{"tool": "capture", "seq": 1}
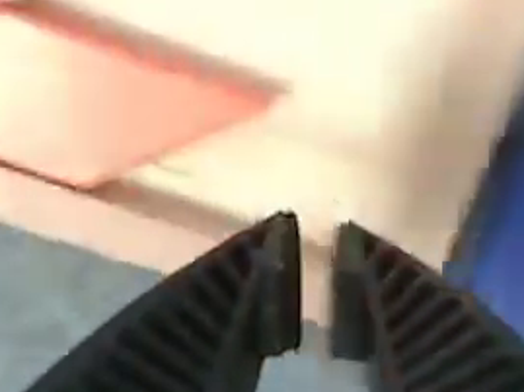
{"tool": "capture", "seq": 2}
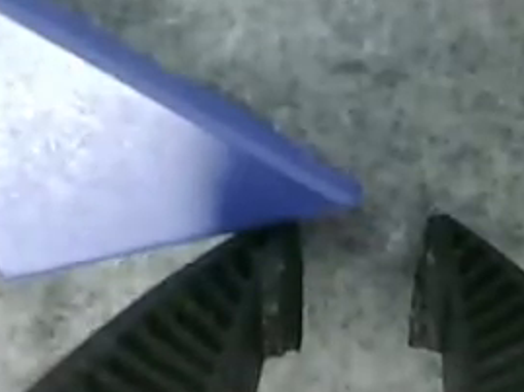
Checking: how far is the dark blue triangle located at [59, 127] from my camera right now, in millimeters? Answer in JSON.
{"answer_mm": 110}
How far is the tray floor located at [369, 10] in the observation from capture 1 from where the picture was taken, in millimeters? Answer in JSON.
{"answer_mm": 151}
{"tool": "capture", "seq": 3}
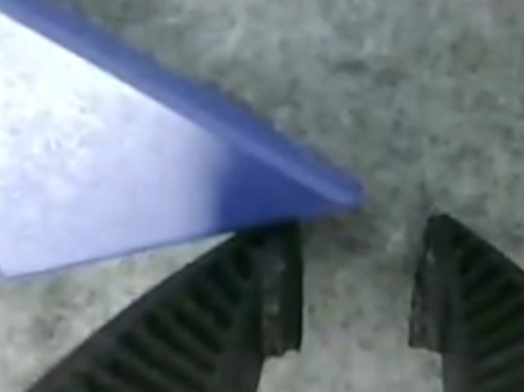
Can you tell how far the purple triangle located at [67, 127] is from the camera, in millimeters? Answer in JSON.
{"answer_mm": 110}
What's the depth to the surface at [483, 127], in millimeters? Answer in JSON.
{"answer_mm": 114}
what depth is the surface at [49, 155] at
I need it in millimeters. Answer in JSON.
{"answer_mm": 111}
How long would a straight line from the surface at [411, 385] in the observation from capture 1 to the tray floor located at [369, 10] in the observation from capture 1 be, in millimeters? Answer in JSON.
{"answer_mm": 75}
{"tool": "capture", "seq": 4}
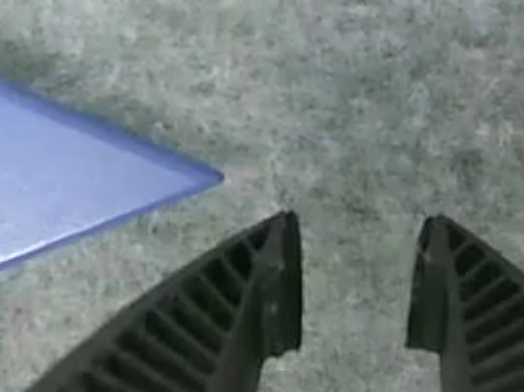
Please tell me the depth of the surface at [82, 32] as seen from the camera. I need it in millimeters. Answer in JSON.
{"answer_mm": 152}
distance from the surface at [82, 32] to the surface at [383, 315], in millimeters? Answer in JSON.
{"answer_mm": 71}
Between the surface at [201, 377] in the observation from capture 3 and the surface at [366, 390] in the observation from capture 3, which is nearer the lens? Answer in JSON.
{"answer": "surface at [201, 377] in the observation from capture 3"}
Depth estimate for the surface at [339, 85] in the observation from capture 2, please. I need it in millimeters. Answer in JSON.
{"answer_mm": 114}
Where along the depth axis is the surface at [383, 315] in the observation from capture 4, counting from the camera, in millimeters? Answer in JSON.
{"answer_mm": 154}
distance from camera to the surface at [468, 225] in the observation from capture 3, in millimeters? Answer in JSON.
{"answer_mm": 120}
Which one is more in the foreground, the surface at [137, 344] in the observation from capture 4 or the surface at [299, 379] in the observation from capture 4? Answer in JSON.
{"answer": "surface at [137, 344] in the observation from capture 4"}
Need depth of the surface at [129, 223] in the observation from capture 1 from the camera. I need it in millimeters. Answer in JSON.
{"answer_mm": 159}
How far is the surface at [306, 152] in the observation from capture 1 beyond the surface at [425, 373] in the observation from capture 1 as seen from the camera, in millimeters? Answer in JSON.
{"answer_mm": 62}
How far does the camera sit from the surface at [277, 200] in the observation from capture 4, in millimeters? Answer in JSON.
{"answer_mm": 154}
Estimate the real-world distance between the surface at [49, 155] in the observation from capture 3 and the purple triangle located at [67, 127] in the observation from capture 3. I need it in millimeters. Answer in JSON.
{"answer_mm": 4}
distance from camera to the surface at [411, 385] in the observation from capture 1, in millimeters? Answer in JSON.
{"answer_mm": 97}
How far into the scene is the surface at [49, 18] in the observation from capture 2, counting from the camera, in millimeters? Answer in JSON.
{"answer_mm": 107}
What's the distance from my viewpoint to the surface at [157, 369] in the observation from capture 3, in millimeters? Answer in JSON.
{"answer_mm": 97}
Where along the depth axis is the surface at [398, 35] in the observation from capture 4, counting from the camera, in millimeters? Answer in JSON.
{"answer_mm": 150}
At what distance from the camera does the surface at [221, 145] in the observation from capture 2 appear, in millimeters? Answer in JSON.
{"answer_mm": 109}
